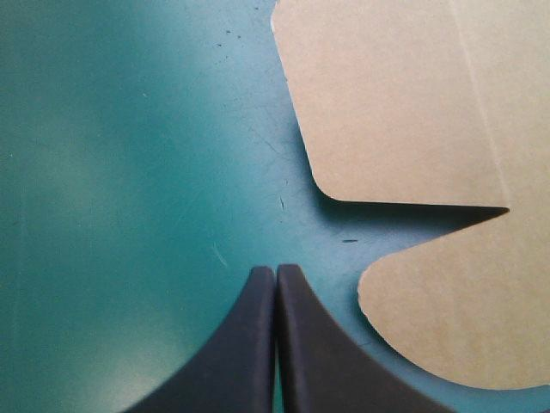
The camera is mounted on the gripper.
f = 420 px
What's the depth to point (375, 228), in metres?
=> 0.274 metres, roughly.
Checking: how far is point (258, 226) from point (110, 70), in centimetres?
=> Approximately 17.4 centimetres.
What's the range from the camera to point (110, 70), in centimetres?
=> Somewhere near 33.5 centimetres.
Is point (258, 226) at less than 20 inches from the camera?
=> yep
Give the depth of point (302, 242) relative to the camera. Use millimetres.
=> 276 millimetres from the camera.
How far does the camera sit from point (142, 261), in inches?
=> Point (142, 261) sits about 11.2 inches away.
